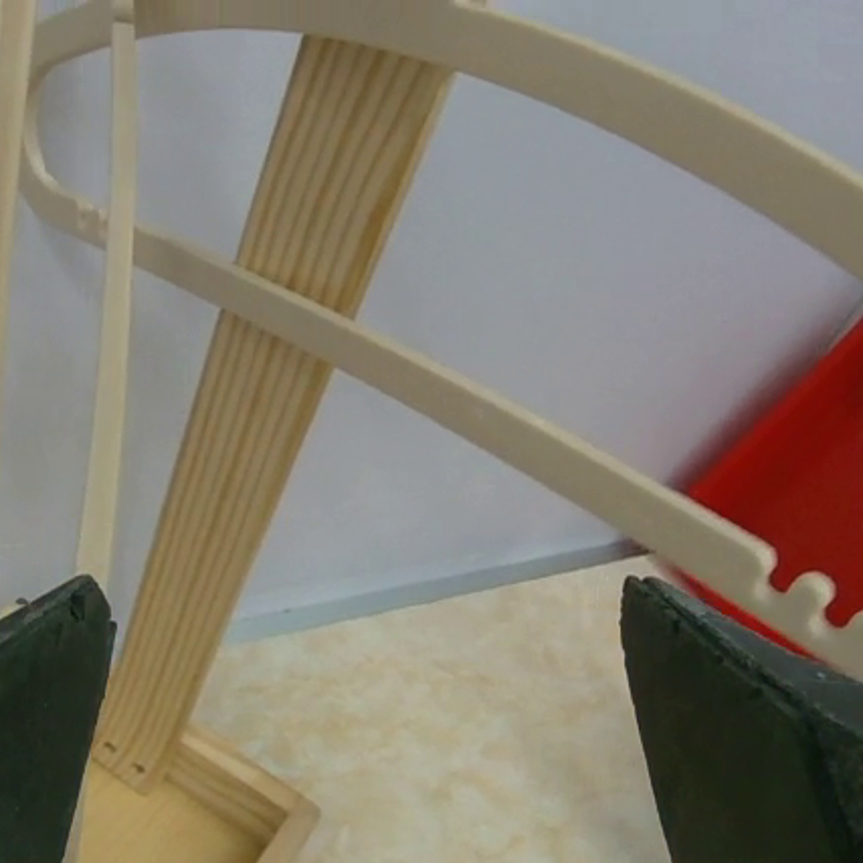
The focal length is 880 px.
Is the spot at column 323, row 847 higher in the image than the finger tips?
no

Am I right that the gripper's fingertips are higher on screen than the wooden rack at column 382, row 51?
no

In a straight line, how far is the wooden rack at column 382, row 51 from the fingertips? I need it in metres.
about 0.183 metres

